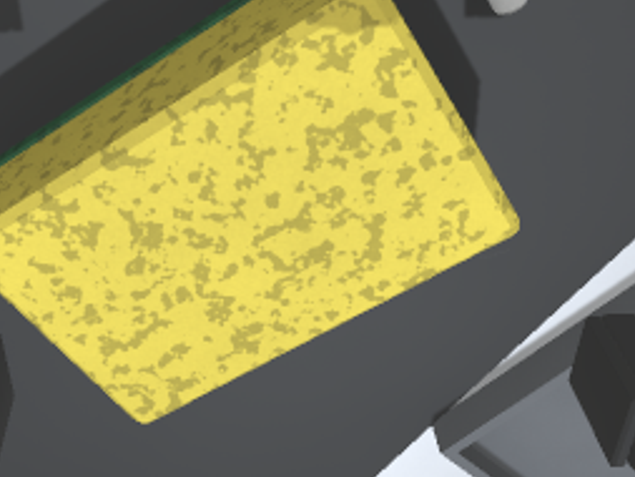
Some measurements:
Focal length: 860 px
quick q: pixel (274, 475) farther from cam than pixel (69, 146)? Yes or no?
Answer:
yes
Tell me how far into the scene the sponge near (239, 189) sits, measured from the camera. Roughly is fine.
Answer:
~15 cm
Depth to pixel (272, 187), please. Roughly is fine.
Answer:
~15 cm
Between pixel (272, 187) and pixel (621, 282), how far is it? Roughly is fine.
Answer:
~11 cm
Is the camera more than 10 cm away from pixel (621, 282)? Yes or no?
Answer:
yes
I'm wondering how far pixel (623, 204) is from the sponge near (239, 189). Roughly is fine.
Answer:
~10 cm
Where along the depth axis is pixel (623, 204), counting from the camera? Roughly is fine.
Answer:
~20 cm
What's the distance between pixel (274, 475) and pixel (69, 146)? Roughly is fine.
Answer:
~13 cm
